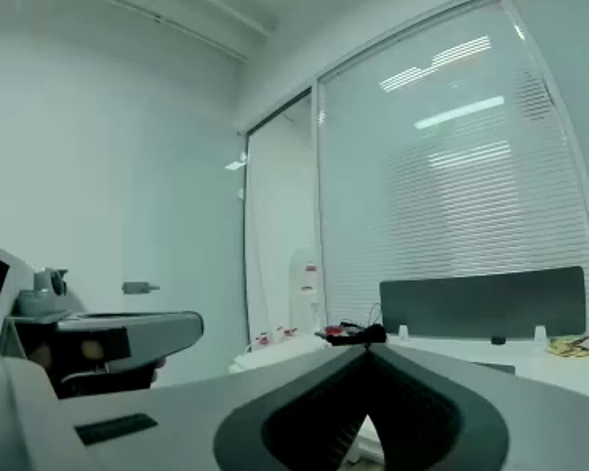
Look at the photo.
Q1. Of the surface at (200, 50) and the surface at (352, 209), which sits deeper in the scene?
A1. surface at (200, 50)

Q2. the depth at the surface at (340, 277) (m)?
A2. 1.23

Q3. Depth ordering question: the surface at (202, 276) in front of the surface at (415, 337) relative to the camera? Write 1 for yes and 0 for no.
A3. 0

